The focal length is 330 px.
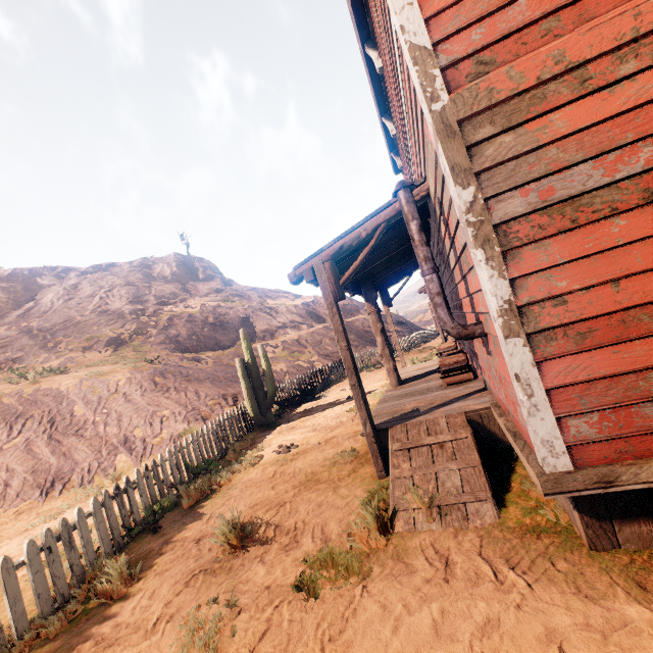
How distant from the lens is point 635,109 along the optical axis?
7.23 ft

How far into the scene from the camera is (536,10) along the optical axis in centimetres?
234

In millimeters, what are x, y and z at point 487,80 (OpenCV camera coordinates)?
(1205, -1848, 2449)

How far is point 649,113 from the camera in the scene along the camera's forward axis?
7.14 ft

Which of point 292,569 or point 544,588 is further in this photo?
point 292,569

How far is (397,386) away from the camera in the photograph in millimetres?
7590

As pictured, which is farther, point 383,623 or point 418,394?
point 418,394

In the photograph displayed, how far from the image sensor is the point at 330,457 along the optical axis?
20.5 feet

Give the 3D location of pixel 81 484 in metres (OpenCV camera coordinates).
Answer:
(-7.02, 4.51, 9.34)

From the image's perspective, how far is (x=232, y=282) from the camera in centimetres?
4700

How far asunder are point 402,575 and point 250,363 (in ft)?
28.7

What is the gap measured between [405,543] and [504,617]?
43.5 inches

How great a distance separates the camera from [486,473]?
3.61 m

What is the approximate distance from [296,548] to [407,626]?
169cm

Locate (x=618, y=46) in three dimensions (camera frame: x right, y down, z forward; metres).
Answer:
(1.98, -1.89, 2.21)

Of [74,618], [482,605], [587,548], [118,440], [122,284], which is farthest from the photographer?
[122,284]

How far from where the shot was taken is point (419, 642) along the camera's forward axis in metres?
2.19

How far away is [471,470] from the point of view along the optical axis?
3684 millimetres

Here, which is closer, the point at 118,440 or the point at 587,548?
the point at 587,548

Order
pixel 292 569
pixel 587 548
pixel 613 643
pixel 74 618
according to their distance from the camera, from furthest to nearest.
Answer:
pixel 74 618 → pixel 292 569 → pixel 587 548 → pixel 613 643

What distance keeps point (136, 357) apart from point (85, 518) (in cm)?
1679

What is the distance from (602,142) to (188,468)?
777 cm

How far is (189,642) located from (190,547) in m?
1.84
